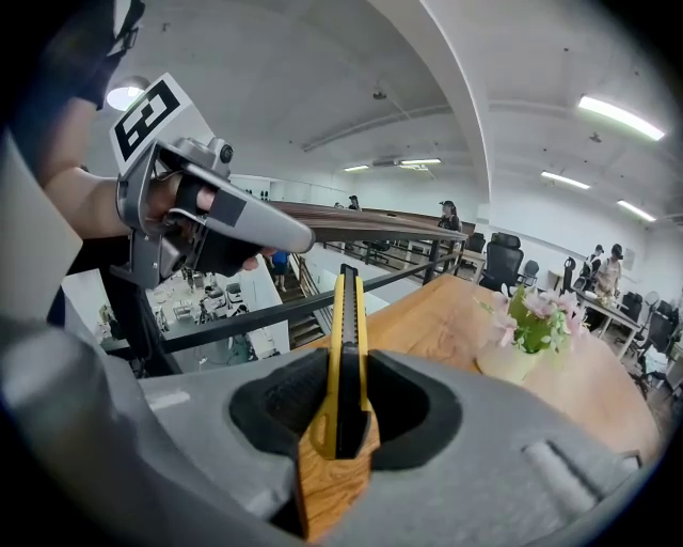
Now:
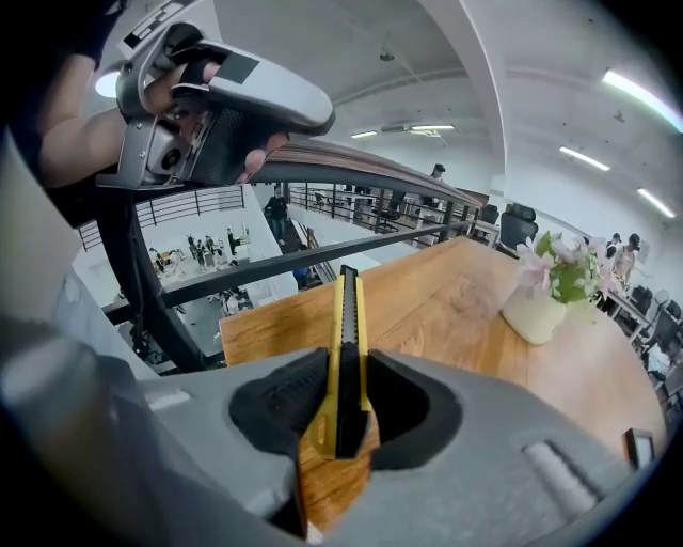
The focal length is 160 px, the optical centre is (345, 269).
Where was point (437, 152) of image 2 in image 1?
[425, 184]
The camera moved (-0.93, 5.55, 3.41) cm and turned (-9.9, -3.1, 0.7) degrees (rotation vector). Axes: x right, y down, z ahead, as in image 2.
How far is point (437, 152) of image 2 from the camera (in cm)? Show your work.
In image 1: (425, 184)
Lens distortion: too large to triangulate
Estimated depth: about 429.4 cm
